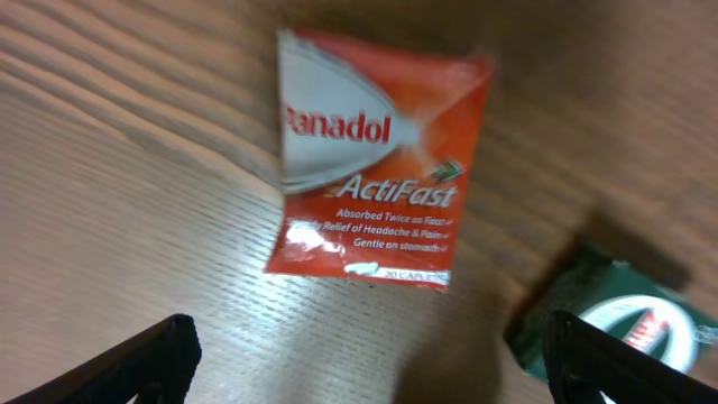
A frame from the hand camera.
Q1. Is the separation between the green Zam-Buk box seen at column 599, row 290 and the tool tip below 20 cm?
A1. yes

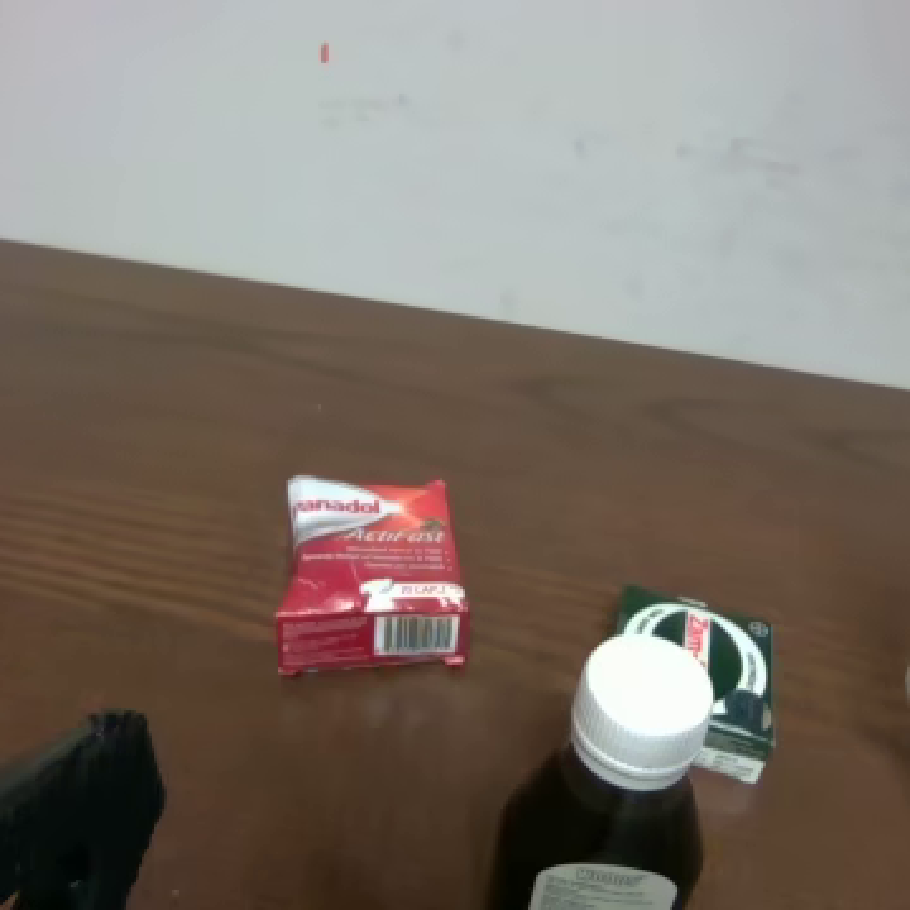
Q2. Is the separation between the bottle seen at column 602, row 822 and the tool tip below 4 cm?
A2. no

